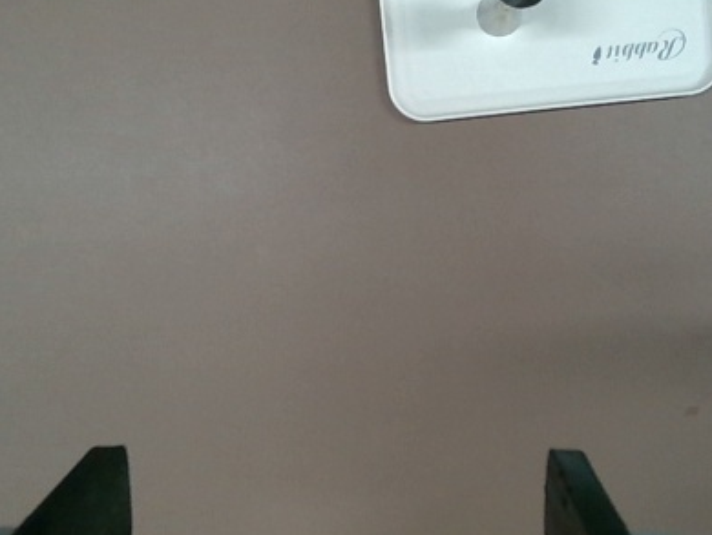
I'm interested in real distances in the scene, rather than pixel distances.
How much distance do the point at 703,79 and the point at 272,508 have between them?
1.874 ft

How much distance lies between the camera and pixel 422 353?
2.204ft

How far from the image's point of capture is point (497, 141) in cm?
64.7

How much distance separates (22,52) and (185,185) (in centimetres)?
19.8

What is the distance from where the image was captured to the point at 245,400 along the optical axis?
68.6cm

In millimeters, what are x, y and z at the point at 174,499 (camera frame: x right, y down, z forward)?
(-174, 222, 700)

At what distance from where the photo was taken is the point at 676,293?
65.4 cm

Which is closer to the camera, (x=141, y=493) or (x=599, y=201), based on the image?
(x=599, y=201)

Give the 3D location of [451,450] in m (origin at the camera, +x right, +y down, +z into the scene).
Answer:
(0.091, 0.172, 0.680)

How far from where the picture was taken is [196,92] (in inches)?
25.89

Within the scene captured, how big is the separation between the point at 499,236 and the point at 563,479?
533 mm

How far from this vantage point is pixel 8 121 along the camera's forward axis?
669mm

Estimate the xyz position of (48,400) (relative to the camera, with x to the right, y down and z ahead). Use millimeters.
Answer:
(-295, 127, 696)

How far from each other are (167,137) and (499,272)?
1.102ft

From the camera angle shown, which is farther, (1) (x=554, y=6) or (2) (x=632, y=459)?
(2) (x=632, y=459)

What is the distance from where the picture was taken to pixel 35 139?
2.198 feet

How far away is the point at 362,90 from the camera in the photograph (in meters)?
0.649

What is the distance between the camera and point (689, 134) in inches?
25.09

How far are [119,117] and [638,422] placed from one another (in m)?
0.567

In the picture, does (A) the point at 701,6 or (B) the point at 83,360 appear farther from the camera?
(B) the point at 83,360

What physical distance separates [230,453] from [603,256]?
399 mm
